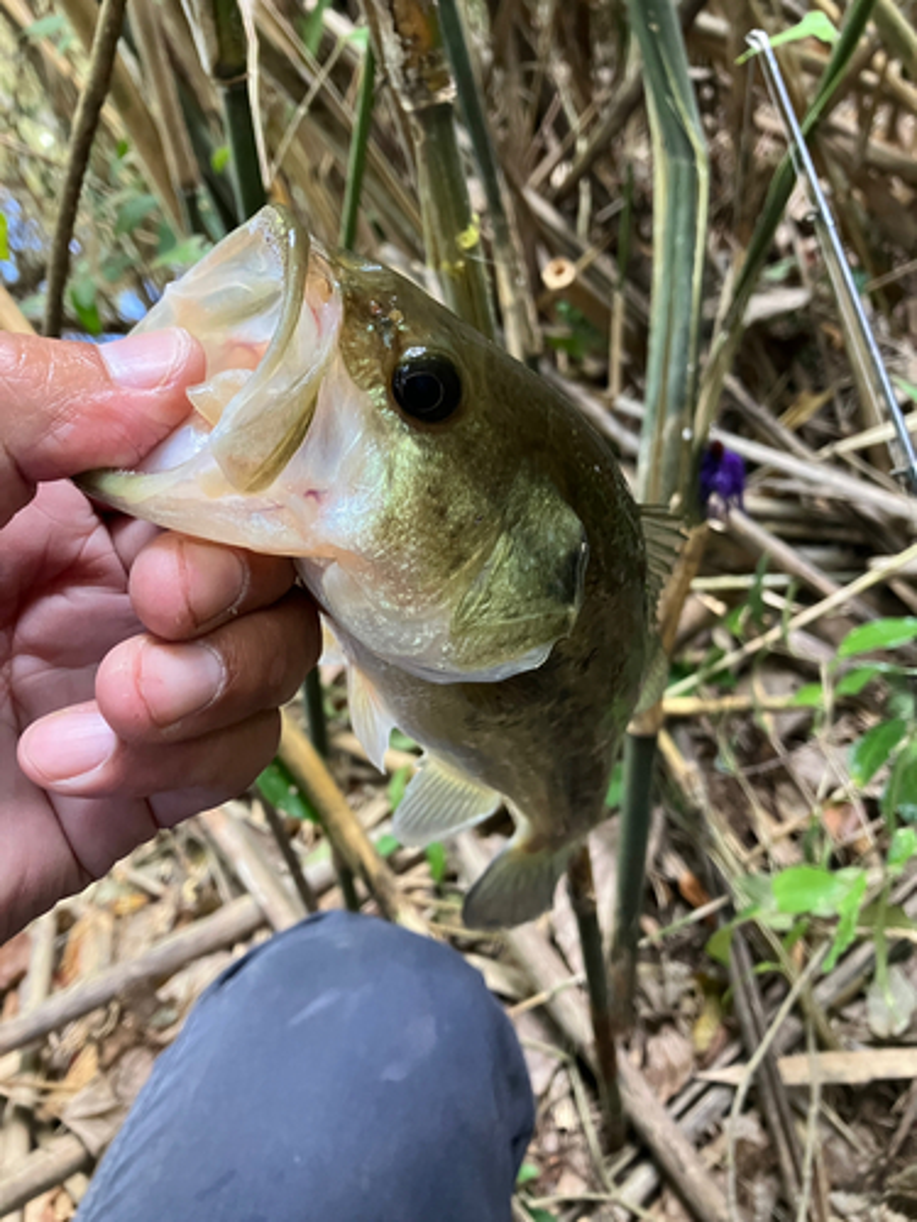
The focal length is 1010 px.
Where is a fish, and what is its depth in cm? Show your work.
Location: (421, 534)
Edge pixels: (226, 240), (602, 817)
Size in the image = √((602 − 226)² + (817 − 240)²) = 689 px
Actual size ≈ 17.0 cm
Distance = focal length × actual size / size in the image = 1010 × 17.0 / 689 = 24.9 cm
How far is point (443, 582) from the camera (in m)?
0.248
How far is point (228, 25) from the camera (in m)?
0.287
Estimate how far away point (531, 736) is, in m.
0.316
